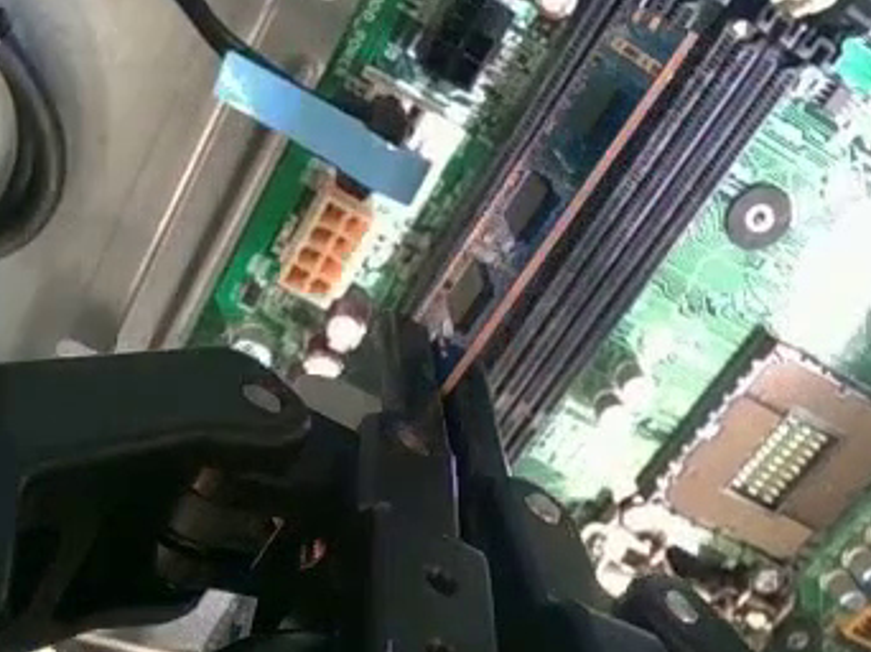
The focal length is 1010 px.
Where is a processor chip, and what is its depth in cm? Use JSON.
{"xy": [785, 452], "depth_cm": 20.7}
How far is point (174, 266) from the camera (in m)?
0.196
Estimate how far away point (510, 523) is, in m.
0.118
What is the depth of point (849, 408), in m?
0.201
